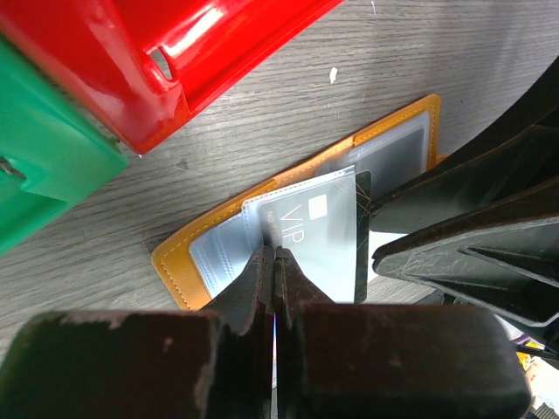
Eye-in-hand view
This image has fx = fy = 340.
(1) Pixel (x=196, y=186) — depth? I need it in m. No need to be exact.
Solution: 0.13 m
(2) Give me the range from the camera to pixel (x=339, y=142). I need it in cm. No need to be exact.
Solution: 15 cm
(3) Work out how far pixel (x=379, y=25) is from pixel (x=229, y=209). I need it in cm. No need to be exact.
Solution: 10 cm
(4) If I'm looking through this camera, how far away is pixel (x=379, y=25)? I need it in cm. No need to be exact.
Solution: 14 cm
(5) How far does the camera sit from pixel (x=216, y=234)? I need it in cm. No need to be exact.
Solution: 13 cm
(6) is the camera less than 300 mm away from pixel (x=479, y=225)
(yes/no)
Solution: Yes
